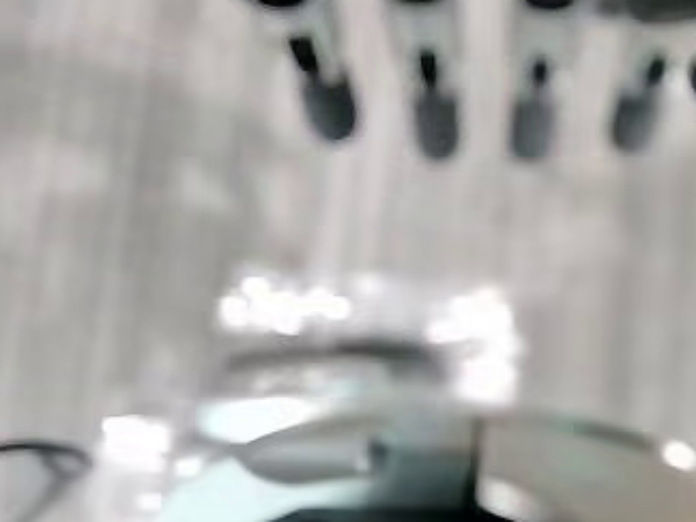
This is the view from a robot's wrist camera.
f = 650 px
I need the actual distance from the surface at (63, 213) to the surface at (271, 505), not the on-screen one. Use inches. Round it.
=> The distance is about 22in.
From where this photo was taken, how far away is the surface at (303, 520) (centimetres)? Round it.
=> 8cm or so.
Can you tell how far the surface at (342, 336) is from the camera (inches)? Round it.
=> 23in or so.
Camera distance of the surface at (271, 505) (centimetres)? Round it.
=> 9cm, roughly.
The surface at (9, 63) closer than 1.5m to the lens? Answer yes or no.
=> Yes
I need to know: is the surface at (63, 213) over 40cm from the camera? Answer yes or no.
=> Yes
